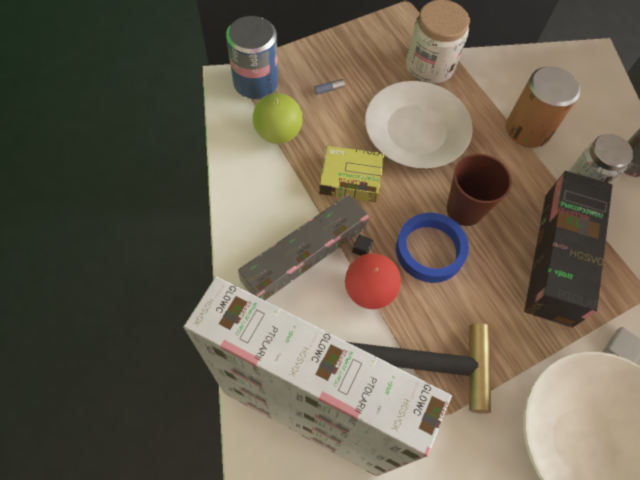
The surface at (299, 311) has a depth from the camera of 76.0 centimetres.
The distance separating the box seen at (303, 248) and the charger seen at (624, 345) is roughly 44.4 centimetres.
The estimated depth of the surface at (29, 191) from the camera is 186.5 centimetres.
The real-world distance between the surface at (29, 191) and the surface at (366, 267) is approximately 155.6 centimetres.
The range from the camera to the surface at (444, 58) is 88.1 centimetres.
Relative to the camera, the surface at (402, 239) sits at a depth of 78.3 centimetres.
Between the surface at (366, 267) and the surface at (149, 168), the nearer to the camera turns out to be the surface at (366, 267).
